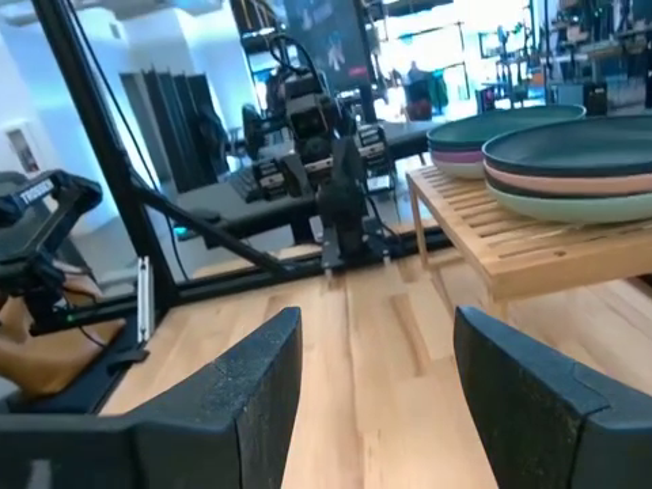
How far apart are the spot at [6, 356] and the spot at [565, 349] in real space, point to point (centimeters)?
123.0
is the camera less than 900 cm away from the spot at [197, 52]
Yes
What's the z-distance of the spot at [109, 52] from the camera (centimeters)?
437.2
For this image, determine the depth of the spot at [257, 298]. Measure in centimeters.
78.8
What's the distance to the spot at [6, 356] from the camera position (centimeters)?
109.9
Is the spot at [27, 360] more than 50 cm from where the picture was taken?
Yes
